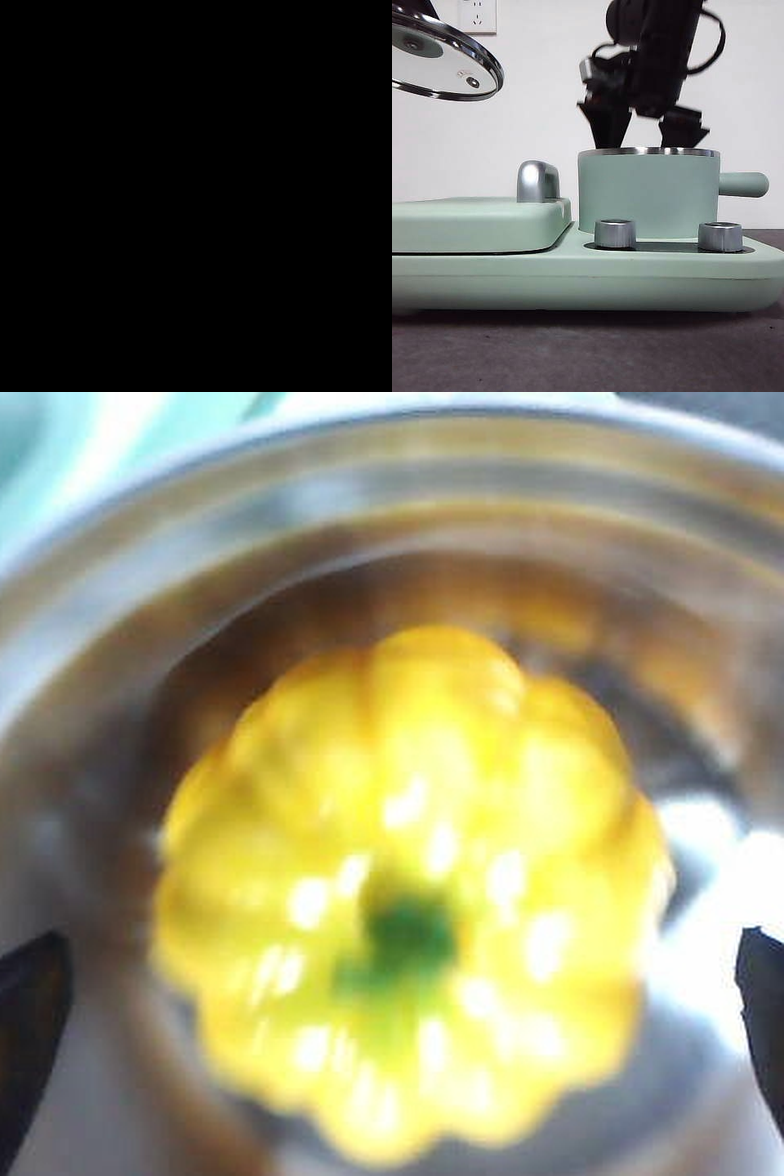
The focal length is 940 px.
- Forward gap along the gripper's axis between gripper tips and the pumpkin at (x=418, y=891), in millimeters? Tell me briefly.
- 7 millimeters forward.
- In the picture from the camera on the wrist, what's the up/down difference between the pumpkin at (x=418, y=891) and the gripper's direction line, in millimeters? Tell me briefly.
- Estimate: 6 millimeters up.
